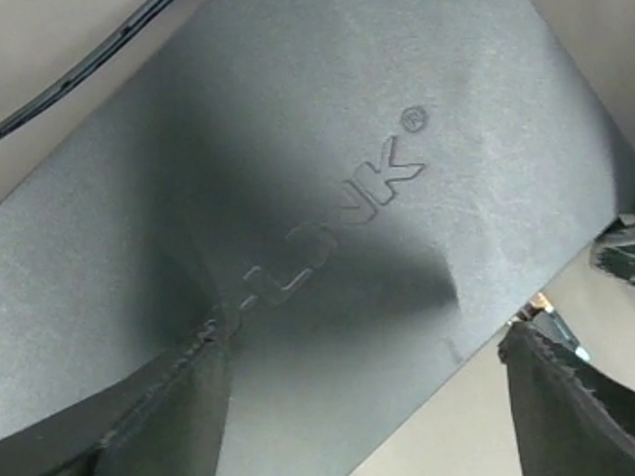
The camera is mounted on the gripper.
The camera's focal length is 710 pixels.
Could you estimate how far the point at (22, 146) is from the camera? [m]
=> 0.158
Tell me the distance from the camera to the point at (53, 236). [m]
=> 0.139
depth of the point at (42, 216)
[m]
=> 0.138
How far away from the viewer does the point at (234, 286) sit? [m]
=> 0.149
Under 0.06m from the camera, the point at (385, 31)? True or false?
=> False
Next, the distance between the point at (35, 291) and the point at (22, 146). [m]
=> 0.036
